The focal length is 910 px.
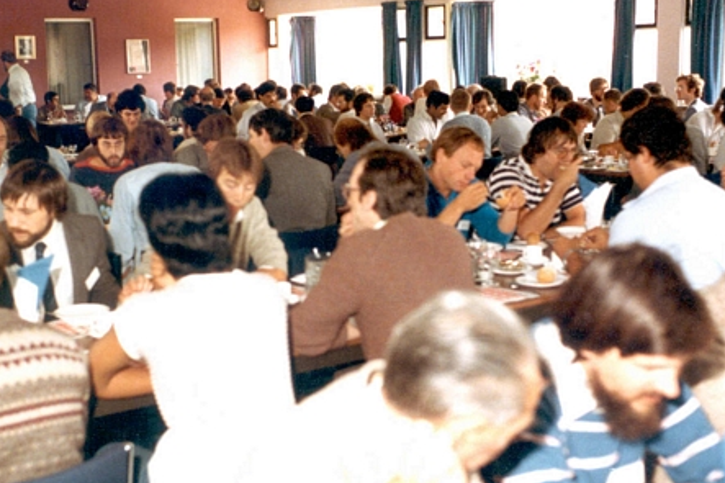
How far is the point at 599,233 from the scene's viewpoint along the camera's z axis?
371cm

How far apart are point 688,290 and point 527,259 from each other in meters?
2.02

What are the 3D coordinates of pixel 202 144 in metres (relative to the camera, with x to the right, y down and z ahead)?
(-1.03, -0.62, 5.80)

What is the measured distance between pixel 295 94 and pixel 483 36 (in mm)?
3762

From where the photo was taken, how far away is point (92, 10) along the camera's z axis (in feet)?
52.3

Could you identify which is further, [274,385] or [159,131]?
[159,131]

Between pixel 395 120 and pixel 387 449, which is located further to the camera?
pixel 395 120

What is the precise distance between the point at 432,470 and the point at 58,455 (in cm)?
99

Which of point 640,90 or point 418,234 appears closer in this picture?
point 418,234

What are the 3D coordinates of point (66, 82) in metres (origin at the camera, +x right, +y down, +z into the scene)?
(-5.27, -2.83, 15.92)

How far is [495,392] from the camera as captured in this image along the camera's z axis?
1208 mm

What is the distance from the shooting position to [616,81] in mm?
11913

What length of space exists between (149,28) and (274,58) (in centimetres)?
274

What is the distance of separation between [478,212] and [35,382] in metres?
2.91

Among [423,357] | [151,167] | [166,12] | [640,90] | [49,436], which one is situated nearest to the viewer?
[423,357]

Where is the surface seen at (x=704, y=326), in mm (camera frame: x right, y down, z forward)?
(612, 152, 1666)

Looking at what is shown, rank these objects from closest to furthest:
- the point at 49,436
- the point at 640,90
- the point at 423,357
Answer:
the point at 423,357 → the point at 49,436 → the point at 640,90

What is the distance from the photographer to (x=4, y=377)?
5.76 feet

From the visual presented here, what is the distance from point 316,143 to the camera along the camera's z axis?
684 centimetres

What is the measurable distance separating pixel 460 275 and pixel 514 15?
13.0 meters

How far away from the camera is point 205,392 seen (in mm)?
2093

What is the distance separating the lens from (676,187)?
293 centimetres

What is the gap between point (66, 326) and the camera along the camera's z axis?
286 cm
